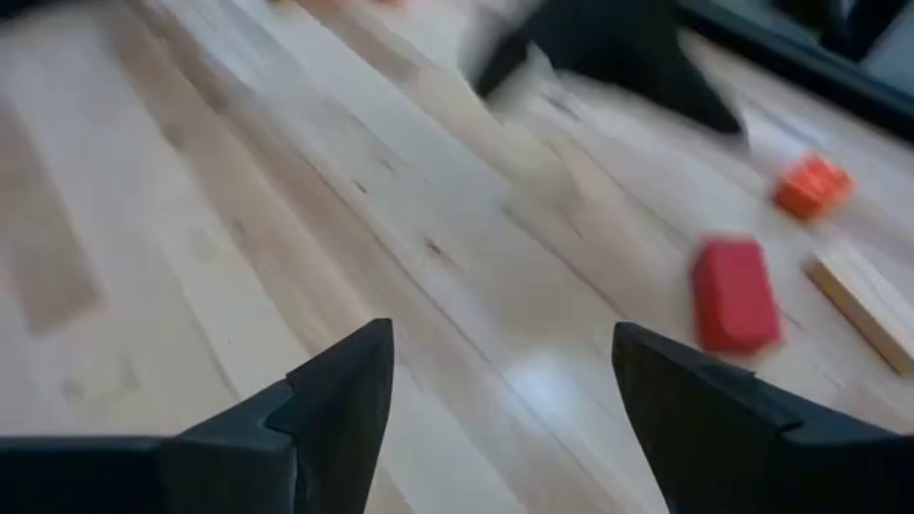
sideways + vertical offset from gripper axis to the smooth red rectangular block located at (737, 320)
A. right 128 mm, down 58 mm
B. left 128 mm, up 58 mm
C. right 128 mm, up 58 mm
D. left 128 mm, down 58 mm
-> A.
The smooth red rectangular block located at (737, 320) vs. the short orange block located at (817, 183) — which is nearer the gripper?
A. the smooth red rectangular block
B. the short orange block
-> A.
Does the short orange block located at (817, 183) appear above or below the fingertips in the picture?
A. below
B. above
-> B.
